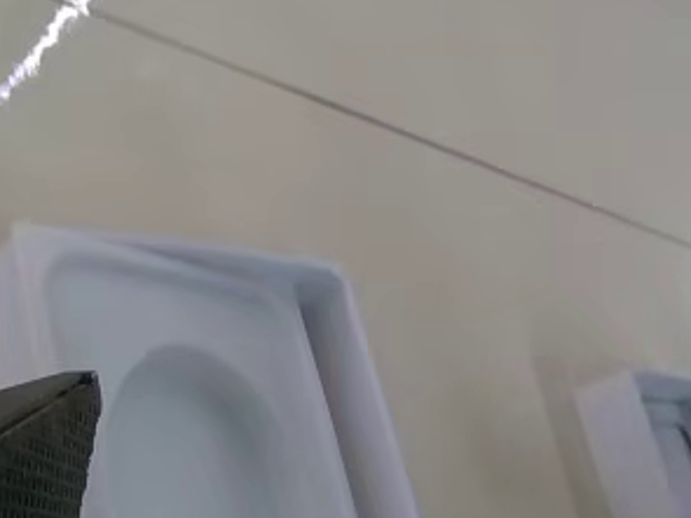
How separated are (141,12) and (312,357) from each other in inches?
4.40

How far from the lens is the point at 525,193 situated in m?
0.396

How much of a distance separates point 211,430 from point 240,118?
4.14 inches

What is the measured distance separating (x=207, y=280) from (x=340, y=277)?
0.040m

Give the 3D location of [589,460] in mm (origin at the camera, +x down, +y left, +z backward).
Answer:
(74, -89, -337)

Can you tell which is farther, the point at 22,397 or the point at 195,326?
the point at 195,326

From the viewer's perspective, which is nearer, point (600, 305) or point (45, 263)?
point (45, 263)

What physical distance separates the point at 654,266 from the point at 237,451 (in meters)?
0.309

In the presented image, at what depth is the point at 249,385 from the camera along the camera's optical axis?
230 mm

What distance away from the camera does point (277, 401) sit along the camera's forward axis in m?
0.234

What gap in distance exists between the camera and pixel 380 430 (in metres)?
0.245

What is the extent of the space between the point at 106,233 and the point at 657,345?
294 millimetres

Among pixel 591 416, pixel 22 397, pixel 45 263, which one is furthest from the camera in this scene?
pixel 591 416

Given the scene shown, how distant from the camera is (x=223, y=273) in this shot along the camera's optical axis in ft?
0.788

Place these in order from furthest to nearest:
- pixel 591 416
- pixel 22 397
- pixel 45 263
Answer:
pixel 591 416, pixel 45 263, pixel 22 397

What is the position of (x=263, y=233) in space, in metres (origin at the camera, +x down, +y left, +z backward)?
(-0.007, 0.023, -0.262)

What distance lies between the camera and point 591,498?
327mm

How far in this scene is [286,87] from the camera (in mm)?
307

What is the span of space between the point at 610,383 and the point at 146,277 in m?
0.198

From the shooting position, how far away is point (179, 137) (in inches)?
10.12

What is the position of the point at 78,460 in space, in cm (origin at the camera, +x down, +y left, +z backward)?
(2.1, 2.8, -9.6)

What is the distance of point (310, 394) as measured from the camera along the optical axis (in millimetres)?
243
